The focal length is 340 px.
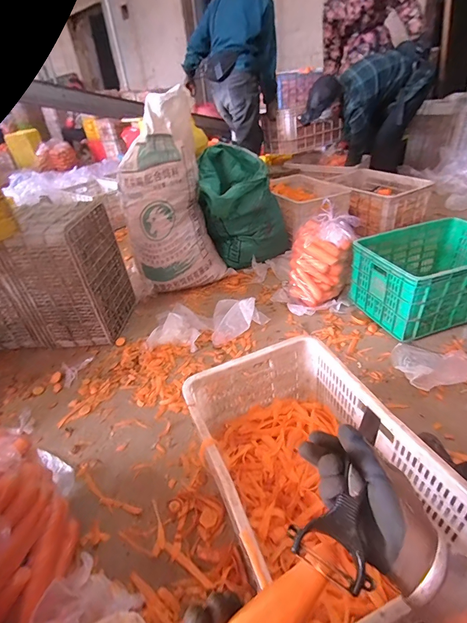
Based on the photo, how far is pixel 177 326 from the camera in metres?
1.292

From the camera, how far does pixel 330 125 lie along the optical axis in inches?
86.07

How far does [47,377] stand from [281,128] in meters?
1.974

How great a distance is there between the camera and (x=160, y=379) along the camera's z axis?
3.790ft

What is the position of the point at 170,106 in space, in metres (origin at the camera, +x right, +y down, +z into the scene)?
(-0.238, -0.780, 1.277)

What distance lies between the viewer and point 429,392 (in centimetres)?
98.8

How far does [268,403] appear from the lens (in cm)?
92.2

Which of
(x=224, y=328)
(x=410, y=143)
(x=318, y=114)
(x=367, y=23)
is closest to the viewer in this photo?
(x=224, y=328)

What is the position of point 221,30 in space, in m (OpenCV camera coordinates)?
(-0.065, -1.579, 1.886)

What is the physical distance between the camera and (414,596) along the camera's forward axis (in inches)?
10.79

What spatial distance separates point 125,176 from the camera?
136.8 centimetres

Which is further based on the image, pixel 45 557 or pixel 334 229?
pixel 334 229

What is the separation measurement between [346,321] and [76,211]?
1.070 m

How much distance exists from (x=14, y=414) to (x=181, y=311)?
2.124 feet

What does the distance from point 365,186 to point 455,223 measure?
728 millimetres

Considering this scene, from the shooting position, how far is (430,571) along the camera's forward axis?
0.891ft

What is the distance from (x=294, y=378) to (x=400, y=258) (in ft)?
2.735

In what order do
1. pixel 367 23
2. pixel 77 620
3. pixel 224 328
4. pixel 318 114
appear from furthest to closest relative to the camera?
1. pixel 367 23
2. pixel 318 114
3. pixel 224 328
4. pixel 77 620

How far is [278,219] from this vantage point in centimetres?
167.7

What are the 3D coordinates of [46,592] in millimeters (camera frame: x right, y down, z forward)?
(-353, 529, 632)

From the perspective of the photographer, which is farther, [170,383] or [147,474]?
[170,383]

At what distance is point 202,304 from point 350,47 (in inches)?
79.29

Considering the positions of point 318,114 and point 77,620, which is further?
point 318,114
